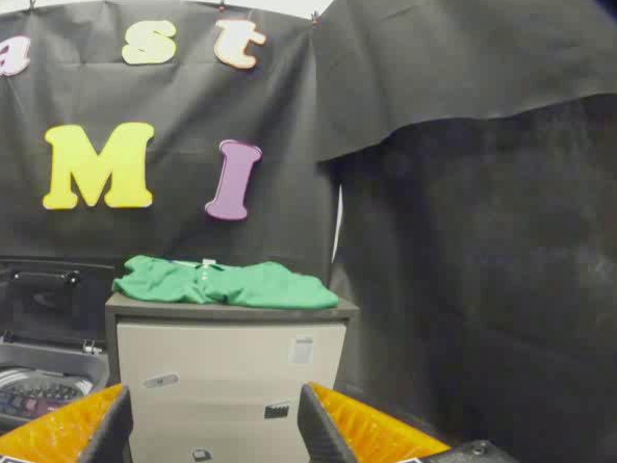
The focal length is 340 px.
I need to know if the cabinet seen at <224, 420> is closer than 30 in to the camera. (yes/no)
yes

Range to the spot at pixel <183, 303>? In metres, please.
Its depth is about 0.451 m.

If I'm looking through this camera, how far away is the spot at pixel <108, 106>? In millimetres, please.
Approximately 862 mm.

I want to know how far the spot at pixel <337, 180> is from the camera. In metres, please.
1.092 m.

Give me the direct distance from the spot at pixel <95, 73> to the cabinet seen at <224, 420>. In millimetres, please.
About 1183 mm apart.

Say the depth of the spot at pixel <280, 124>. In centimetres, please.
The camera is 108.7 cm from the spot at pixel <280, 124>.

